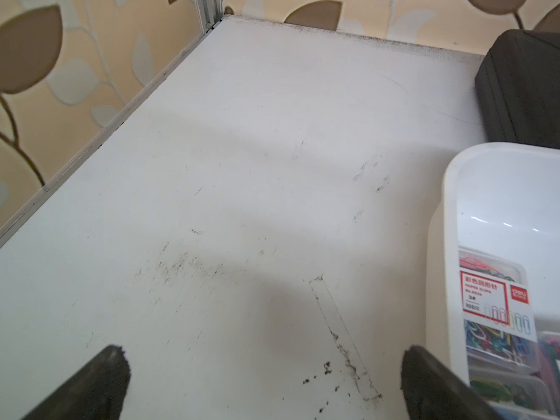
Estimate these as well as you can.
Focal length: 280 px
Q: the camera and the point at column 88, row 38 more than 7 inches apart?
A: yes
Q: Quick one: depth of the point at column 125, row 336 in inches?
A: I'd estimate 8.4 inches.
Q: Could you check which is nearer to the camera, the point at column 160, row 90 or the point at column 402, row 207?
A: The point at column 402, row 207 is closer to the camera.
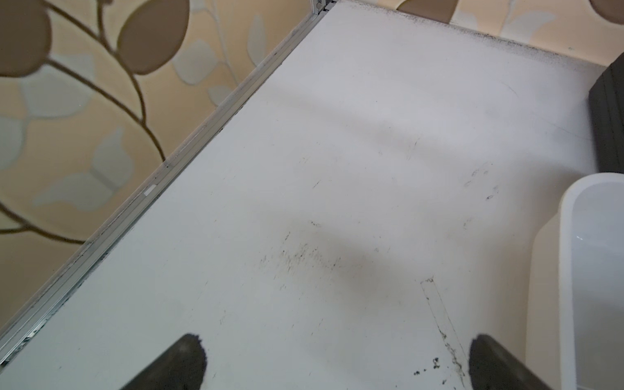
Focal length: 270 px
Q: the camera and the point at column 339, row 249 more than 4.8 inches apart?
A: yes
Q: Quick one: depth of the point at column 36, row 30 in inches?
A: I'd estimate 9.6 inches.
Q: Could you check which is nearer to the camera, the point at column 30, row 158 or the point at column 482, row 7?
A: The point at column 30, row 158 is closer to the camera.
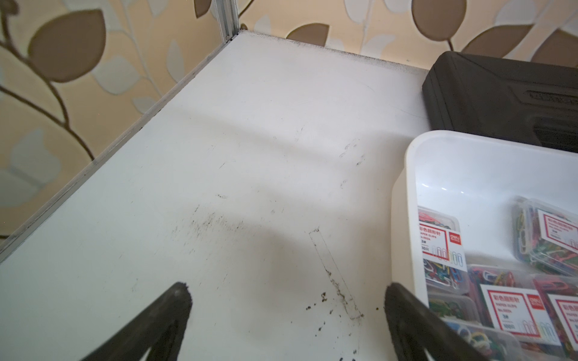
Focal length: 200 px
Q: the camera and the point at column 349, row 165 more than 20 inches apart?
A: no
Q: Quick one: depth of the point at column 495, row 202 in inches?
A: I'd estimate 9.3 inches.
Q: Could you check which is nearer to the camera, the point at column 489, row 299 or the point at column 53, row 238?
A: The point at column 489, row 299 is closer to the camera.
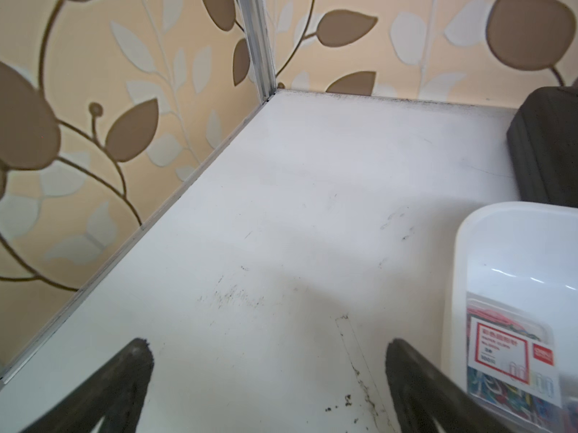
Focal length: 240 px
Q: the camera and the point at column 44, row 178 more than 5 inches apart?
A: yes
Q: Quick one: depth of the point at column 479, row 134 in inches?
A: I'd estimate 14.3 inches.
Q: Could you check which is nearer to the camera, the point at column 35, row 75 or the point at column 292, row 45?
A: The point at column 35, row 75 is closer to the camera.
